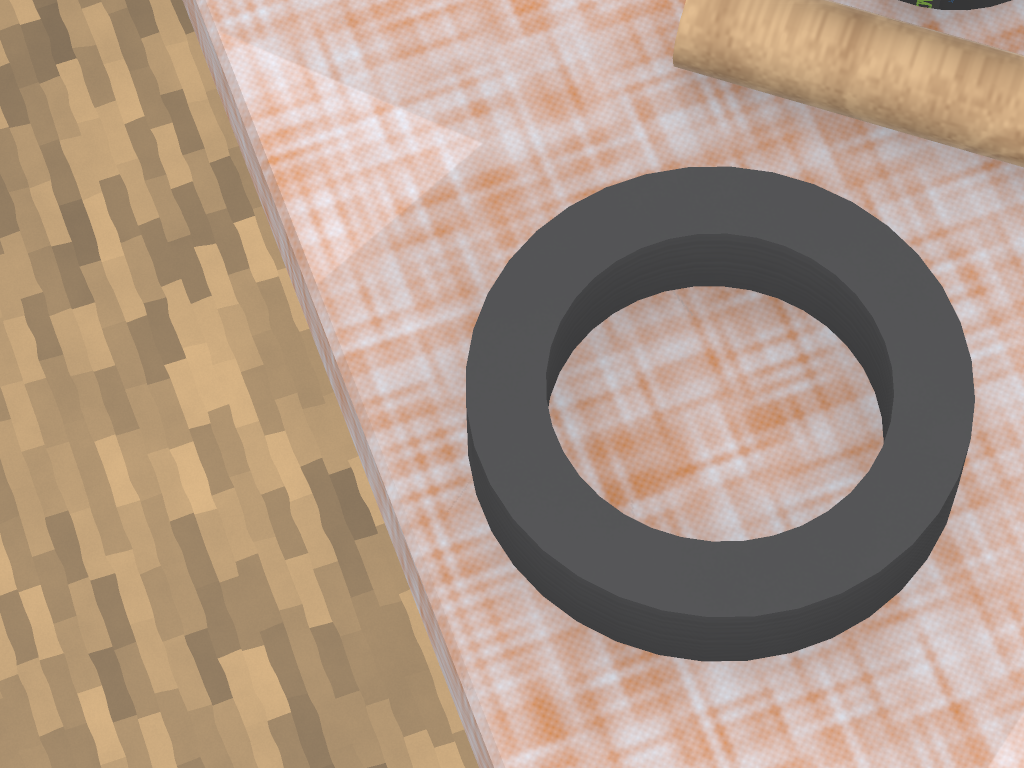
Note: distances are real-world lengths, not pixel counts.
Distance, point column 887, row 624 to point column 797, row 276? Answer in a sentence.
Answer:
Measured in 3D, the distance from point column 887, row 624 to point column 797, row 276 is 8.3 cm.
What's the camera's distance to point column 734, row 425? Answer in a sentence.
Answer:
The distance between the lens and point column 734, row 425 is 73.6 cm.
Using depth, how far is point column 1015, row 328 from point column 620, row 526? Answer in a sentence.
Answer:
Taking depth into account, point column 1015, row 328 and point column 620, row 526 are 11.3 cm apart.
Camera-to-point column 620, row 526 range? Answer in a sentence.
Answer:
Looking through the camera, point column 620, row 526 is about 69.8 cm away.
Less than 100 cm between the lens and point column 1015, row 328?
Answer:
Yes.
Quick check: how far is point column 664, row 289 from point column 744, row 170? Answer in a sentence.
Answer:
Between point column 664, row 289 and point column 744, row 170, the distance is 3.4 cm.
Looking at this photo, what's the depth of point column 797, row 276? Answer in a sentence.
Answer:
Along the camera's viewing axis, point column 797, row 276 is 73.8 cm out.
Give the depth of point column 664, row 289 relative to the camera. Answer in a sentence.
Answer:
Point column 664, row 289 lies at roughly 75.1 cm from the camera.
